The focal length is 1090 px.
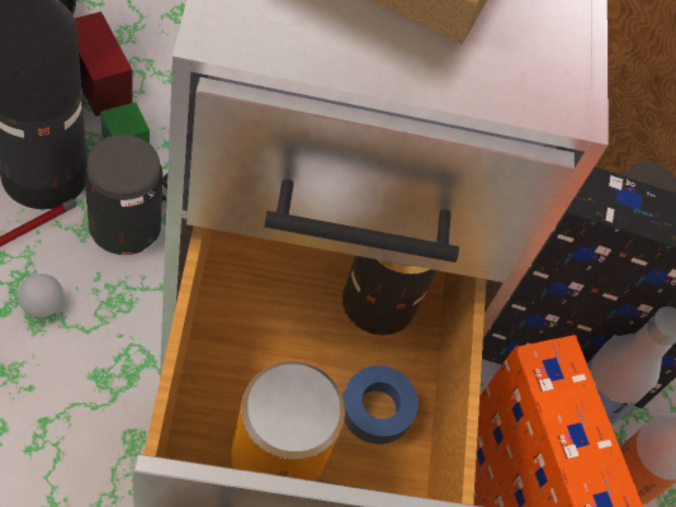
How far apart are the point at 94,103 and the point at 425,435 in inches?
21.55

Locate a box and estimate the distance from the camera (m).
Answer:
[639, 273], 0.932 m

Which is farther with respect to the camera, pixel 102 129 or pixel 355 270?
pixel 102 129

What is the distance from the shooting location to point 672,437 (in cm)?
96.6

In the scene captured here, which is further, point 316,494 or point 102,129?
point 102,129

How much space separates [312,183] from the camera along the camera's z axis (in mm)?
703

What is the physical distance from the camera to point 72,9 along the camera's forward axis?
4.048ft

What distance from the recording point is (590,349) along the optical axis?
1.06 m

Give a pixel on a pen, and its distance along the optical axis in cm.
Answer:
(15, 233), 112.0 cm

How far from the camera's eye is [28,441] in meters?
1.03

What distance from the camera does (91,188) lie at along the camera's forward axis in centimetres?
104.9

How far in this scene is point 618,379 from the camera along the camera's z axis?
0.99 m

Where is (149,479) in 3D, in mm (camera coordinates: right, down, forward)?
(-121, 145, 704)

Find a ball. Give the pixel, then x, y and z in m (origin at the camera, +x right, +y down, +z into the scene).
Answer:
(39, 295), at (-0.284, 0.041, 1.057)

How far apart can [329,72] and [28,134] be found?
48.1cm

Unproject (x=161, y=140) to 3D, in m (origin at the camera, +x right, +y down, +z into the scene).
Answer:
(-0.194, -0.125, 1.213)

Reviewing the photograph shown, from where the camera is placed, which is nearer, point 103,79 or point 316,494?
point 316,494

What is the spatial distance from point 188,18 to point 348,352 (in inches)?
14.50

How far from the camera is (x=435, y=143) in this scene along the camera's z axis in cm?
65.1

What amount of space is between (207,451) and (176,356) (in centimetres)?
12.7

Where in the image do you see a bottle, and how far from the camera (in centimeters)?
(666, 450), 97.3 centimeters
